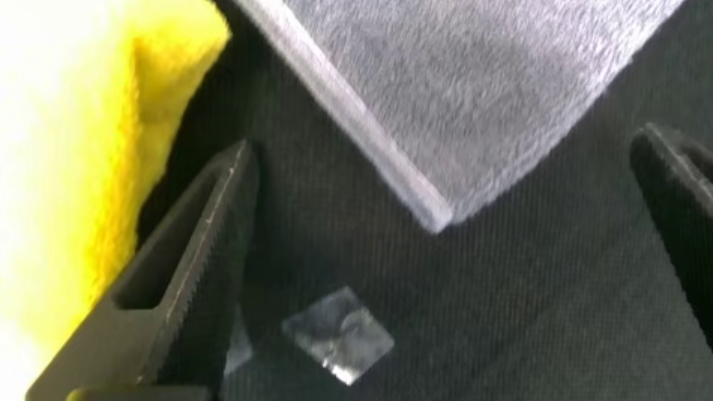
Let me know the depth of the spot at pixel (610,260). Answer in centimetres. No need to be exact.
15 centimetres.
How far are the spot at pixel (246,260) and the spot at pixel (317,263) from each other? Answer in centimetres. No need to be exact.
2 centimetres.
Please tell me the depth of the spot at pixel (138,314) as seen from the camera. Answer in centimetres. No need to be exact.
8 centimetres.
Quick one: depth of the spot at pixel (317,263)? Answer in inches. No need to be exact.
5 inches.
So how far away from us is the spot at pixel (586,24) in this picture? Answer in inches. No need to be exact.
6 inches.
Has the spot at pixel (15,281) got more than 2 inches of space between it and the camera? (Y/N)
Y.
